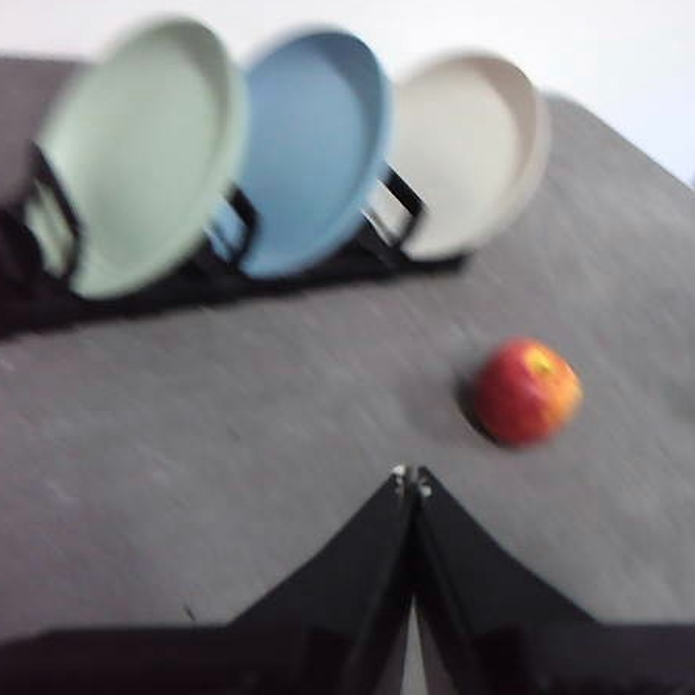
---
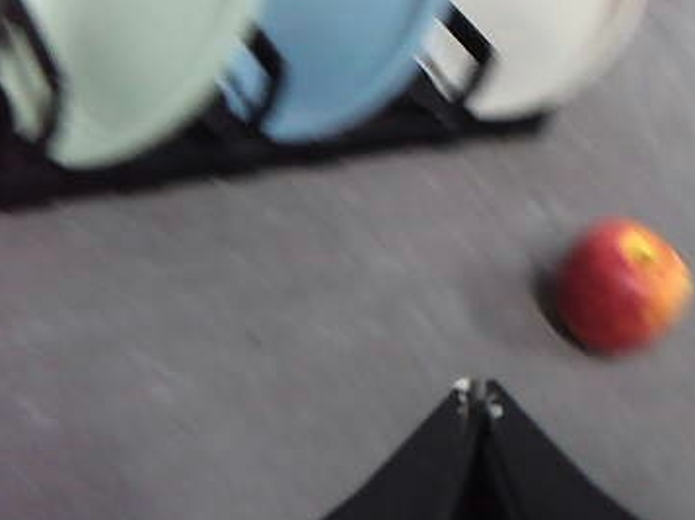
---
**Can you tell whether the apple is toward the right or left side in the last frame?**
right

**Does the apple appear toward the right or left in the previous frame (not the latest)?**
right

